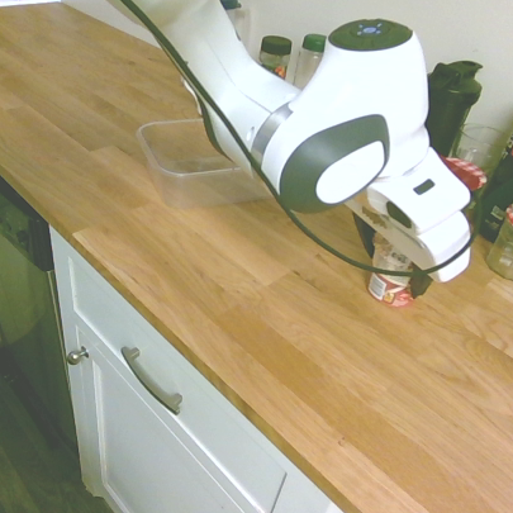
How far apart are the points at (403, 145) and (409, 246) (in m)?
0.128
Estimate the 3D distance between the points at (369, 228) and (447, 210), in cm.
17.8
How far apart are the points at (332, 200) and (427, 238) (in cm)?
11.6
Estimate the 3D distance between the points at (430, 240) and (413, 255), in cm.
6.1
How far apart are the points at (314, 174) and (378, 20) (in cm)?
14.5
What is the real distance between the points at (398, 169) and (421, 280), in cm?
17.0
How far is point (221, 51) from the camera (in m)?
0.436
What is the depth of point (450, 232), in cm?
47.4
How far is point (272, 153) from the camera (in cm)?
41.5
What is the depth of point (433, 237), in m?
0.473
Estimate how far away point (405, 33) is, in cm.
39.7
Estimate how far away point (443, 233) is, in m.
0.473
